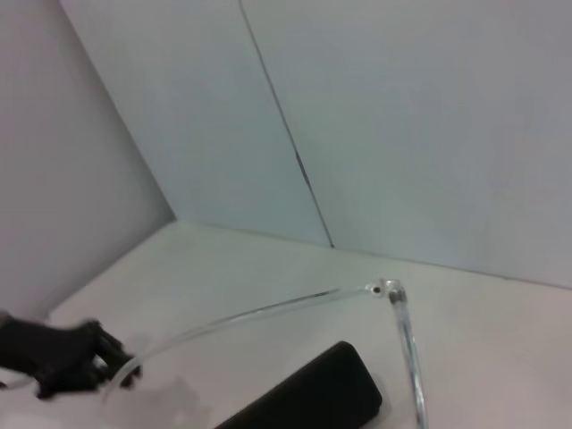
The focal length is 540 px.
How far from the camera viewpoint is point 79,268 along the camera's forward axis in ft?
3.13

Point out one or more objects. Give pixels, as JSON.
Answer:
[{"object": "glasses", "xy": [398, 308]}]

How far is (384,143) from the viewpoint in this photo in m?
0.60

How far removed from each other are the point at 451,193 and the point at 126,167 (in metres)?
0.63

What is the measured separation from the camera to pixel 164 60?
77.7 cm

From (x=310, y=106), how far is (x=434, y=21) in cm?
19.7

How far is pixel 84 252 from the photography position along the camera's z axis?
957 mm

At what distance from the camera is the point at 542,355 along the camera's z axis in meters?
0.51

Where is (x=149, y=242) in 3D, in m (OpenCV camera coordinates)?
(-0.270, 0.050, 1.028)

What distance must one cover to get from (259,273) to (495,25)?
18.37 inches

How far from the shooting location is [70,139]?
91.2cm

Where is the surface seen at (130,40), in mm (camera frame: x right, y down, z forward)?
(-238, -259, 803)

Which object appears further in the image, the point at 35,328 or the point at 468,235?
the point at 468,235

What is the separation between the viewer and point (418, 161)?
1.909 ft

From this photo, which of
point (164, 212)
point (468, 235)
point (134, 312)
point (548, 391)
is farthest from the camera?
point (164, 212)

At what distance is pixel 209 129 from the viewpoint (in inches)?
31.70

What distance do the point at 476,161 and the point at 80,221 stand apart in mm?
686

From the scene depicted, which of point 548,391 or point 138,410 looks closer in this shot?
point 548,391
